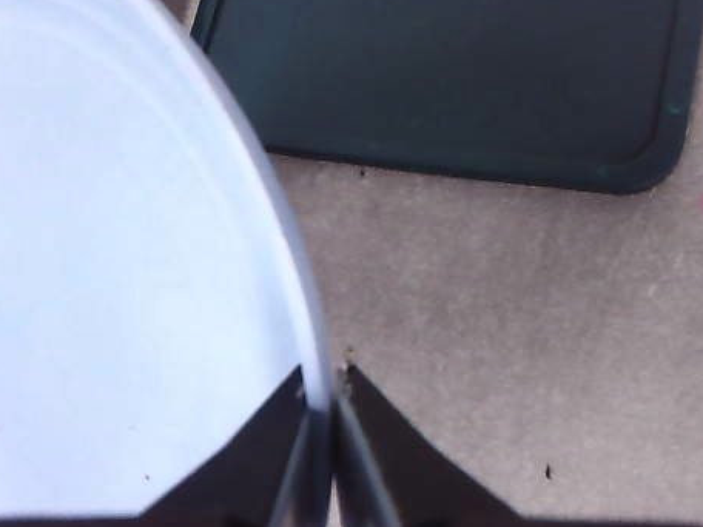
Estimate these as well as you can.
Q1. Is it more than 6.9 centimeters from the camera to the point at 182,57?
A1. Yes.

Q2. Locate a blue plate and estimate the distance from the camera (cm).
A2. 37,222, 17.0 centimeters

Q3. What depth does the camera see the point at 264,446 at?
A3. 9.7 centimeters.

